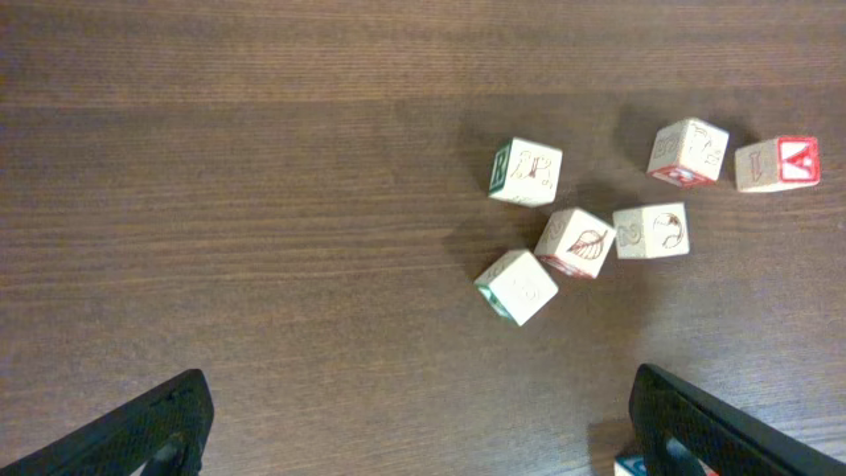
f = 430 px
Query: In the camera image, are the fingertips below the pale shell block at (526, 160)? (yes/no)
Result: Yes.
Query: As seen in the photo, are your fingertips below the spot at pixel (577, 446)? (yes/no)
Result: No.
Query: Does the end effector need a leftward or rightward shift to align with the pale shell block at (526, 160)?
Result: Confirmed: right.
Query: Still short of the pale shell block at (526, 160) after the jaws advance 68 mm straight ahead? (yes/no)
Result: yes
